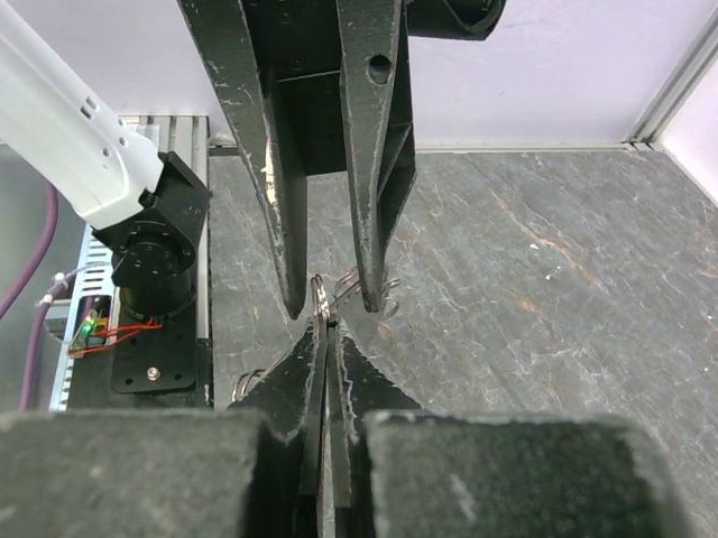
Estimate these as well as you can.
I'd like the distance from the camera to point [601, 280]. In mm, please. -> approximately 580 mm
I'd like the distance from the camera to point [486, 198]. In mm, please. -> approximately 642 mm
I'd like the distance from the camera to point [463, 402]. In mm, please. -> approximately 448 mm
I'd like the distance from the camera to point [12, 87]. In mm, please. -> approximately 267 mm
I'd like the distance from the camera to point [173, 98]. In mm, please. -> approximately 637 mm
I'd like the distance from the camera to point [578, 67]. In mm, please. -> approximately 728 mm
